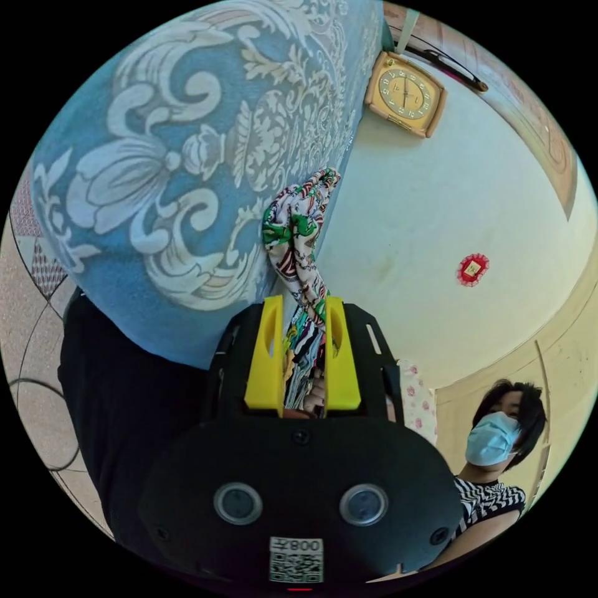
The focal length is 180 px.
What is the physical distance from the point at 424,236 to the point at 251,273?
4.528ft

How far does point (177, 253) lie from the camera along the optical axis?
0.248ft

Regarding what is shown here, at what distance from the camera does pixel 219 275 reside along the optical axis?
0.118 metres

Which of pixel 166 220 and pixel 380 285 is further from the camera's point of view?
pixel 380 285

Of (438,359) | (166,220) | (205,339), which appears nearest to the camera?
(166,220)

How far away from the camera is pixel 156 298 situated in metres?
0.081

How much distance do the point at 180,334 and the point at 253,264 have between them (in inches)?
3.94

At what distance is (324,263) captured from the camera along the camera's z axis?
1521mm

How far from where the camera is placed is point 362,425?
0.049 metres

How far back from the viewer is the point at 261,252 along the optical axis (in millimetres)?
192

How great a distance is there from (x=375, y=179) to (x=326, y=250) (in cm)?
68.2

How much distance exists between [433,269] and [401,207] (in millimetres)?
615

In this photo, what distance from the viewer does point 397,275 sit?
1.377 meters

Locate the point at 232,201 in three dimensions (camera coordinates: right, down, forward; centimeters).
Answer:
(-4.5, -6.7, 9.8)

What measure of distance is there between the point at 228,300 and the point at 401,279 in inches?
62.64

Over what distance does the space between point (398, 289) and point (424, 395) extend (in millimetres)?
1948

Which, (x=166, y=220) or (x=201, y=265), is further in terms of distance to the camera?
(x=201, y=265)

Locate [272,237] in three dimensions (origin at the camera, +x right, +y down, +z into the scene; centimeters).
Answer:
(-3.0, -7.2, 17.8)

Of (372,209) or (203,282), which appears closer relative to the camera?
(203,282)

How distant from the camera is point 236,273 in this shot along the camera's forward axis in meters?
0.142

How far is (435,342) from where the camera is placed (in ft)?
6.057

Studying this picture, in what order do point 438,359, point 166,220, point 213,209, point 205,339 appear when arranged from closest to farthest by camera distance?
point 166,220 → point 213,209 → point 205,339 → point 438,359

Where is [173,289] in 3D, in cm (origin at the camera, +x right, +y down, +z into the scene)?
(-7.5, -0.8, 8.7)
